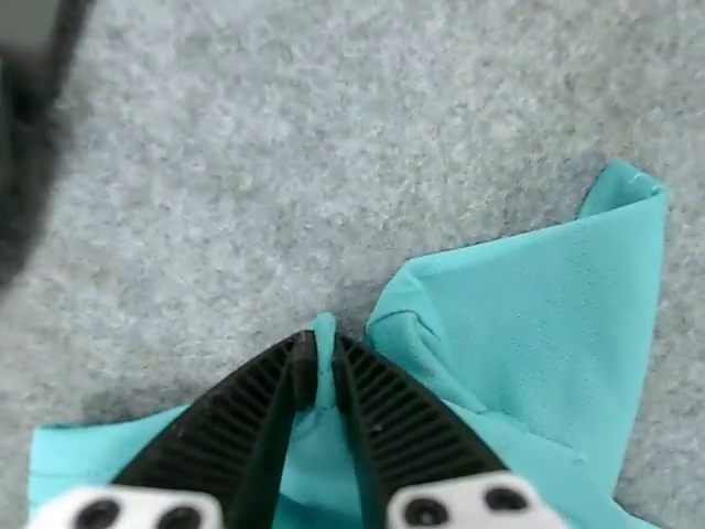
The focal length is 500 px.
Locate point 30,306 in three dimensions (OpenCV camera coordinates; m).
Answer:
(-0.077, 0.012, 0.125)

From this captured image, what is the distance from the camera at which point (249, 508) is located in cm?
8.2

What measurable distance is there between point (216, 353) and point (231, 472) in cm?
5.4

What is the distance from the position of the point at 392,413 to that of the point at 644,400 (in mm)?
104

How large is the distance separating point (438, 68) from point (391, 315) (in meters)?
0.061

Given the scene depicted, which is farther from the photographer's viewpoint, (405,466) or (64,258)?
(64,258)

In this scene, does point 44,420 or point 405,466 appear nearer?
point 405,466

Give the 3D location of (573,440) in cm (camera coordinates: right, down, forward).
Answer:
(6.5, 5.1, 14.1)

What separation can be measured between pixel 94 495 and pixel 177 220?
66 mm

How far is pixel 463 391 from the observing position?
0.133 meters

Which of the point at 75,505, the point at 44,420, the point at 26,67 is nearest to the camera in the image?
the point at 75,505

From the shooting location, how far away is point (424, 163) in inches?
4.96

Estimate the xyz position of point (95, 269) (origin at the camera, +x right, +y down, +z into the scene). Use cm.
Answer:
(-6.1, 0.3, 12.4)

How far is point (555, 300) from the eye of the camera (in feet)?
0.427

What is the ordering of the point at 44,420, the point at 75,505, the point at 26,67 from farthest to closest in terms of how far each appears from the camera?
the point at 44,420 > the point at 26,67 > the point at 75,505

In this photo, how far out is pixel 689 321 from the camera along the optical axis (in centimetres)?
15.0

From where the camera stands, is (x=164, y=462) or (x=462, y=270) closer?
(x=164, y=462)

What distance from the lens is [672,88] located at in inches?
5.03

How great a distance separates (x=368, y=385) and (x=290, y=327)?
35 mm

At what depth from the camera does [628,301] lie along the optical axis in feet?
0.422

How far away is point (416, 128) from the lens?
0.123m

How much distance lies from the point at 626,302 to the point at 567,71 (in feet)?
0.197

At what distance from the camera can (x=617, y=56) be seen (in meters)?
0.124
